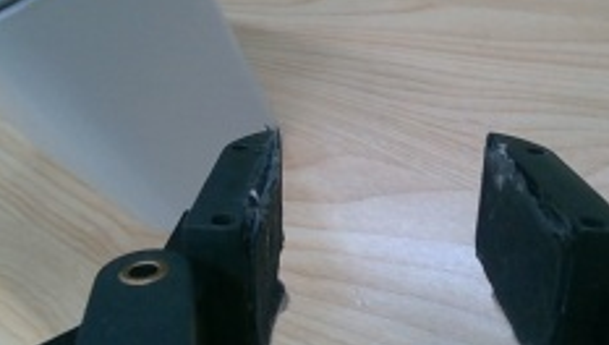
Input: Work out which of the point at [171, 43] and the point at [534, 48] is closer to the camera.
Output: the point at [171, 43]
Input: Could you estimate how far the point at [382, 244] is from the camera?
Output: about 0.199m
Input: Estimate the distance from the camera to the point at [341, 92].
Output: about 0.255m
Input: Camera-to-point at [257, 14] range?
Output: about 0.318m
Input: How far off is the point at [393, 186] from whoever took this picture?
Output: about 0.212m
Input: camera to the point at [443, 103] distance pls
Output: about 0.230m
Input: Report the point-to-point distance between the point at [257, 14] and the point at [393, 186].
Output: about 0.153m
